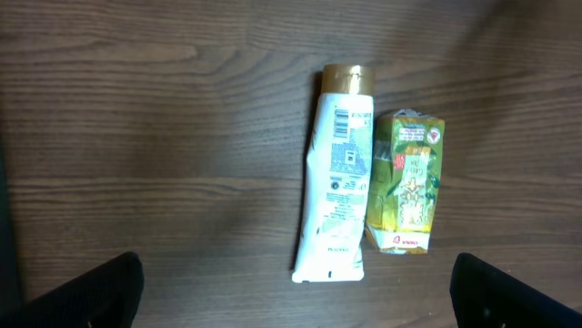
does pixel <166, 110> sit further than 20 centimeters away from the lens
yes
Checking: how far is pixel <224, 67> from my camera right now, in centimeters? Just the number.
27.6
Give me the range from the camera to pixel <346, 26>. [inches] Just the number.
11.5
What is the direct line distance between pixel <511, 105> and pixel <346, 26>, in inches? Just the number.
8.2
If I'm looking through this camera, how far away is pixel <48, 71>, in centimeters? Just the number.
25.3
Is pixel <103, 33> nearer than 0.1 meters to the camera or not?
no
